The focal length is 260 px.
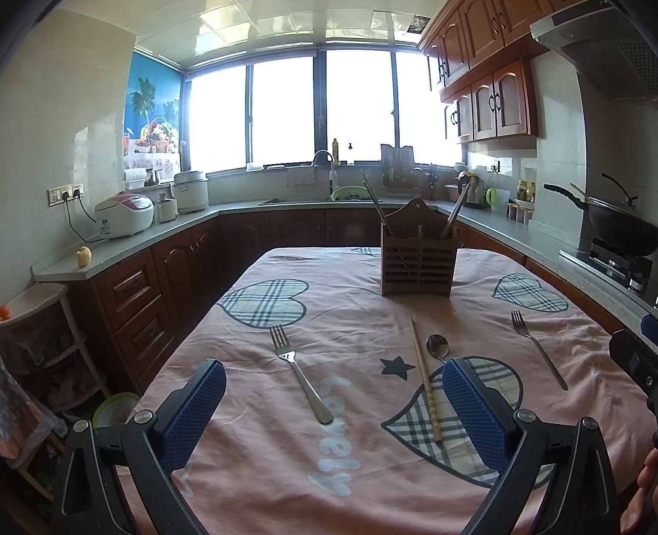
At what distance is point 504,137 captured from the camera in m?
1.094

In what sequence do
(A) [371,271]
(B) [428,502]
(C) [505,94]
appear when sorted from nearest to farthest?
(B) [428,502] → (A) [371,271] → (C) [505,94]

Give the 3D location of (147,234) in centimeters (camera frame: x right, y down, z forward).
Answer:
(-88.7, -17.6, 106.8)

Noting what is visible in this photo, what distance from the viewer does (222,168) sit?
2272mm

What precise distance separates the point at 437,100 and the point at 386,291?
2.212 m

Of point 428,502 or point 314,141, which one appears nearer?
point 428,502

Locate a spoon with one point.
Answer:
[436,346]

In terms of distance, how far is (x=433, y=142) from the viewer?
6.819 ft

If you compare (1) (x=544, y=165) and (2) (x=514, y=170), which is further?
(2) (x=514, y=170)

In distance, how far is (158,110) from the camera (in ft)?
5.349

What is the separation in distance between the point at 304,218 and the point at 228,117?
4.810ft

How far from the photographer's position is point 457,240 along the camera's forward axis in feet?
1.498

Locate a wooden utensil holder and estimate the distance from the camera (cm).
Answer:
[418,265], 48.3 cm

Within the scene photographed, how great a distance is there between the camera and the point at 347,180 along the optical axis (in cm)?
205.1

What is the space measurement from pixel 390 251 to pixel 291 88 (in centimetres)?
227.3

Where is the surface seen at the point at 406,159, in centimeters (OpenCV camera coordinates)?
(58.3, -82.6, 183.3)

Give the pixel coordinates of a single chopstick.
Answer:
[426, 379]

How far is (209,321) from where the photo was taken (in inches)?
16.36

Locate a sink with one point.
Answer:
(330, 197)

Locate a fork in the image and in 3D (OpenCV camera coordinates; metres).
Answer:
(300, 375), at (-0.035, 0.132, 0.304)

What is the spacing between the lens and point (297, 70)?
76.34 inches

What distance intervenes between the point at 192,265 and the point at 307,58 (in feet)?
6.832
